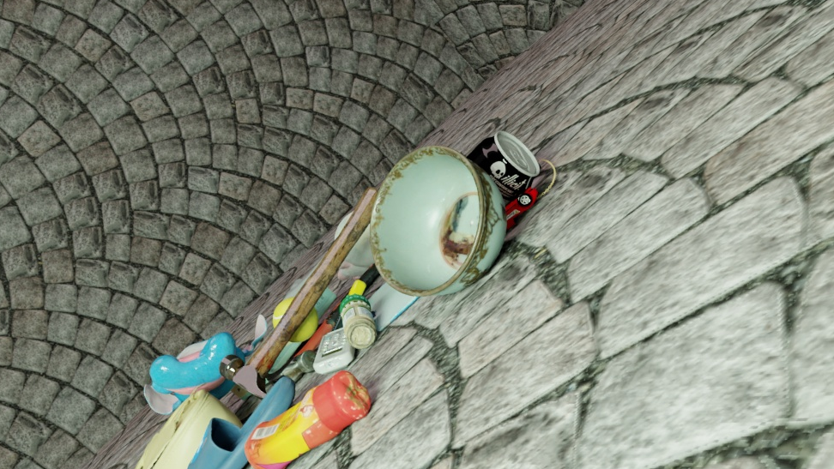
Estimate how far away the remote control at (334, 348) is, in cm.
99.7
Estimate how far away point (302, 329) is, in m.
1.091
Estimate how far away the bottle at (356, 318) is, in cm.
98.5
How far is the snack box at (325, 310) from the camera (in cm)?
130.3
